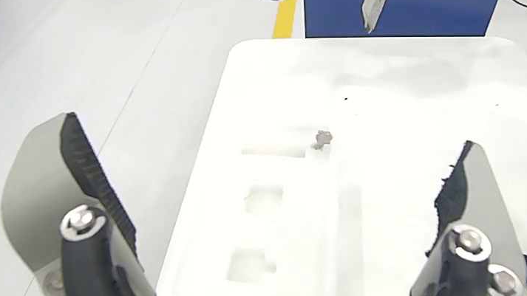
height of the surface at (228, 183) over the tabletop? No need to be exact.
approximately 1 inch

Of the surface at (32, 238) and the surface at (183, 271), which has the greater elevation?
the surface at (32, 238)

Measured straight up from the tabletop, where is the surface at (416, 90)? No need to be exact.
approximately 0 inches

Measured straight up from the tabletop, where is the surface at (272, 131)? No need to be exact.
approximately 1 inch

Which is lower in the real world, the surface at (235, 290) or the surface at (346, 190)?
the surface at (346, 190)

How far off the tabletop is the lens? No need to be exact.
approximately 17 inches

